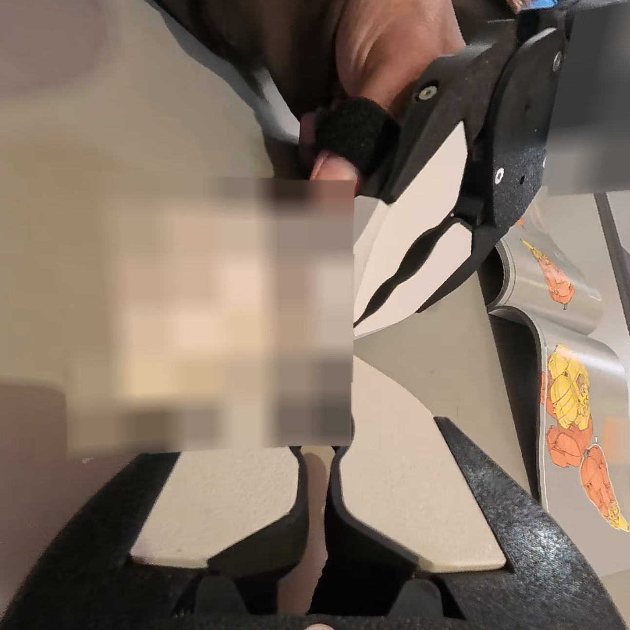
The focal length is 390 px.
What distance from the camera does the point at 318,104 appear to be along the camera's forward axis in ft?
0.763

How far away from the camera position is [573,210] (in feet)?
1.643

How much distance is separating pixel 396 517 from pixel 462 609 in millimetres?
17

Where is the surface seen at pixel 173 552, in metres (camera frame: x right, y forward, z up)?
(-0.023, 0.059, -0.040)

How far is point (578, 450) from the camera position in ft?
0.822

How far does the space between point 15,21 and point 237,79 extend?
103 mm

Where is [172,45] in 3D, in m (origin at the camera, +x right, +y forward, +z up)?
(-0.074, 0.234, 0.135)

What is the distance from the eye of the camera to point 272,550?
6.3 cm

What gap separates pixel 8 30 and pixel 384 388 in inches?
8.22

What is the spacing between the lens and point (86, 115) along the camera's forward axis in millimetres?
182

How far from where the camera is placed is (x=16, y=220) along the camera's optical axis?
14.5cm

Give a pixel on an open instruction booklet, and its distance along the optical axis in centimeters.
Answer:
(586,414), 26.3 centimeters

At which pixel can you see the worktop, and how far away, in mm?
(434, 364), 230 mm

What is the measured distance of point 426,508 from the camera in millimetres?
68

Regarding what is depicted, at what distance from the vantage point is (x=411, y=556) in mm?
59
